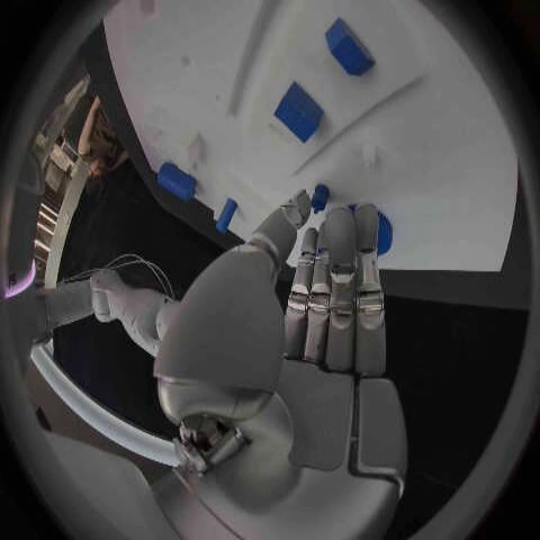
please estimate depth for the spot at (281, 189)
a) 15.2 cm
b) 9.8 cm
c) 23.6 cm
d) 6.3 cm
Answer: a
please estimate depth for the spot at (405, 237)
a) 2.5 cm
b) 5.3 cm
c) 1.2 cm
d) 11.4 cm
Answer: d
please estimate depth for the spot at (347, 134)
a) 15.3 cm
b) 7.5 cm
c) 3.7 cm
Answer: b
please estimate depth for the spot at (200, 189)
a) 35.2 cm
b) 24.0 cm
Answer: b
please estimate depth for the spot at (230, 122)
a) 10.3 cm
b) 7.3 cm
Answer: a
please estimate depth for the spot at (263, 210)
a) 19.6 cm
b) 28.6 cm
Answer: a
